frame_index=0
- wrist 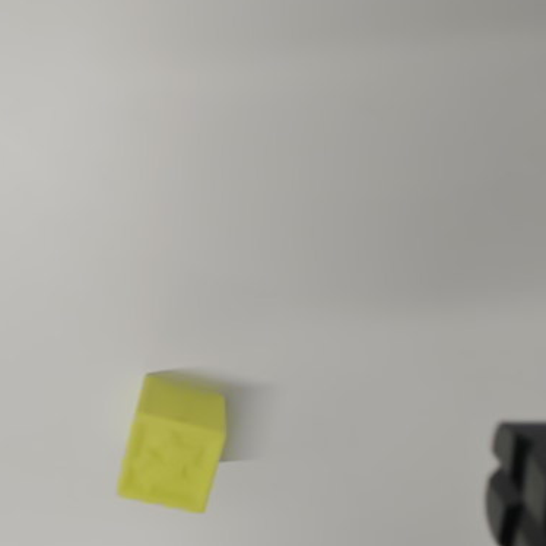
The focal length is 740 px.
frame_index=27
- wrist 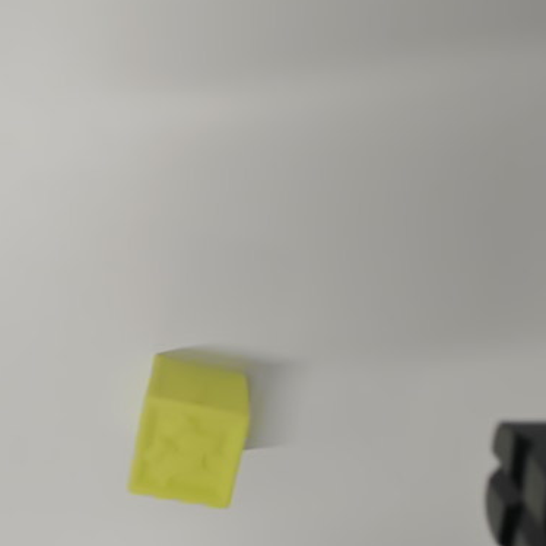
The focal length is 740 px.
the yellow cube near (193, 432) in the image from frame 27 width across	5.6 centimetres
